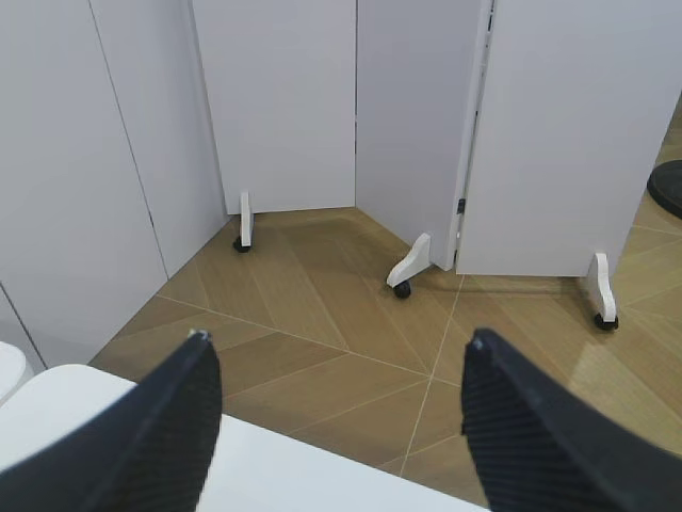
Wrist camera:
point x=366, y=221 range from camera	5.5 ft
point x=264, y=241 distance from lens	5.2 ft
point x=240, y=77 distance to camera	4.4 ft
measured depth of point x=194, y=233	5.1 ft
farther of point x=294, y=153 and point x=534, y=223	point x=294, y=153
